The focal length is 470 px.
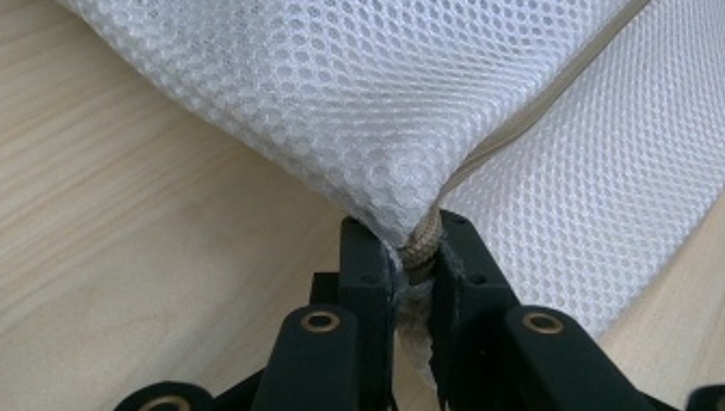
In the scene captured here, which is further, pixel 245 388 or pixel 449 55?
pixel 449 55

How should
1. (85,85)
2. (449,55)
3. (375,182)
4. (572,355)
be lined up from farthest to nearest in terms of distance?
(85,85), (449,55), (375,182), (572,355)

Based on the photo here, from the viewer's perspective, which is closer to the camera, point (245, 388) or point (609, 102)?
point (245, 388)

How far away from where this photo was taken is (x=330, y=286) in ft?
0.288

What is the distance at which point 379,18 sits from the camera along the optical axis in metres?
0.127

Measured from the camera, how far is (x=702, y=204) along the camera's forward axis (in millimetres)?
180

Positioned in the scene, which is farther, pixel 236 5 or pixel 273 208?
pixel 273 208

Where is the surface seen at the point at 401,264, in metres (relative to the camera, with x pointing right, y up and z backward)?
(0.008, -0.012, -0.092)

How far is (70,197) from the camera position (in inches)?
5.67

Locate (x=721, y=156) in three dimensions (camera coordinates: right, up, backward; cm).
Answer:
(14.8, 2.0, -19.3)

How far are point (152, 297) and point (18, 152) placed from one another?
0.067 metres

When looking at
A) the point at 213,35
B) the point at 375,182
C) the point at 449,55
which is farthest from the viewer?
the point at 449,55

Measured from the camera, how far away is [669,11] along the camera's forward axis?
20.8 centimetres

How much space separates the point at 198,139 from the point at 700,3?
232 mm

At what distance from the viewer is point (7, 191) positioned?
0.142 meters

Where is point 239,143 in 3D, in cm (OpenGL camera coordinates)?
(-4.3, 2.1, -16.5)

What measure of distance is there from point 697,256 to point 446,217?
13.4cm

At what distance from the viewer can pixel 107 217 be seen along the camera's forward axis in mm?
143

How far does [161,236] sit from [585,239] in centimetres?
13.2

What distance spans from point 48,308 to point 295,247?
0.230 ft

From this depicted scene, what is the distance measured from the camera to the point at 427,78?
4.89 inches

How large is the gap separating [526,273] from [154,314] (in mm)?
105

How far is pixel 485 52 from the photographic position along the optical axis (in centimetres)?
14.2
